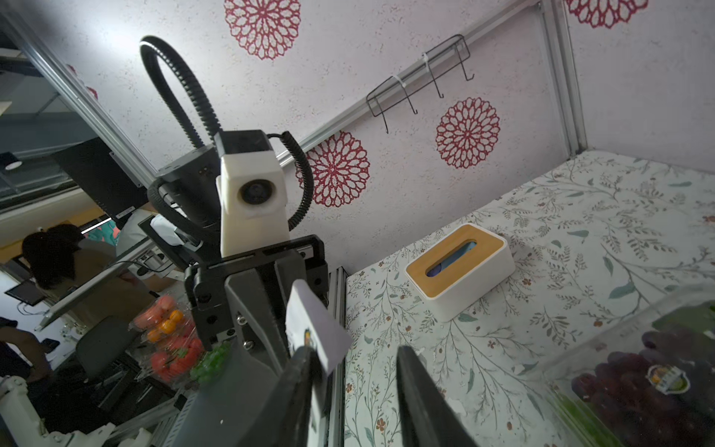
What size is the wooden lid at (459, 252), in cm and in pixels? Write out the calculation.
True size ≈ 16.9 cm
Endpoints: (417, 284), (486, 232)
Size in the image = √((486 - 417)² + (284 - 232)²) = 86 px
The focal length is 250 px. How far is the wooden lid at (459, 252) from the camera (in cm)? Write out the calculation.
Distance = focal length · true size / size in the image = 250 · 16.9 / 86 = 49.1 cm
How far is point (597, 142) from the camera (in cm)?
62.8
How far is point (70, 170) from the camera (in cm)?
68.0
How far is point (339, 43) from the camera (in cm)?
58.7
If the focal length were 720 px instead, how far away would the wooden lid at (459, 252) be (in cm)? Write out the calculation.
Distance = focal length · true size / size in the image = 720 · 16.9 / 86 = 141.5 cm
